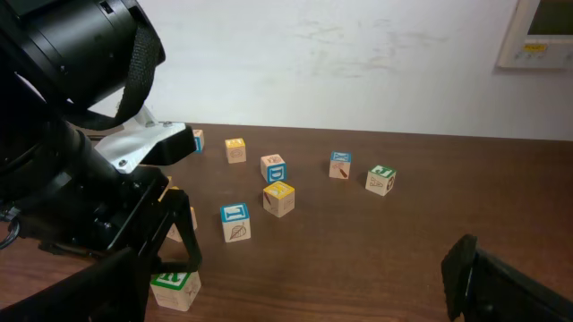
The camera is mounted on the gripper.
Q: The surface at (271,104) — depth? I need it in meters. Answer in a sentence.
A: Seen from the camera, the surface at (271,104) lies at a depth of 0.606 meters.
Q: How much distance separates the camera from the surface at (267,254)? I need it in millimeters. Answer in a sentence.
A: In this image, the depth of the surface at (267,254) is roughly 317 millimeters.
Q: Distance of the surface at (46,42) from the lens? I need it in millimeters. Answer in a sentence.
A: The distance from the camera to the surface at (46,42) is 131 millimeters.
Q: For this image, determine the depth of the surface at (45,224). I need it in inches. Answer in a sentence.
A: The surface at (45,224) is at a depth of 6.5 inches.
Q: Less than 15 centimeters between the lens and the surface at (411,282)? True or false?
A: false
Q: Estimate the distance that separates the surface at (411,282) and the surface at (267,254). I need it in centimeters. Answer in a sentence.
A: The 3D distance between the surface at (411,282) and the surface at (267,254) comes to 14.9 centimeters.
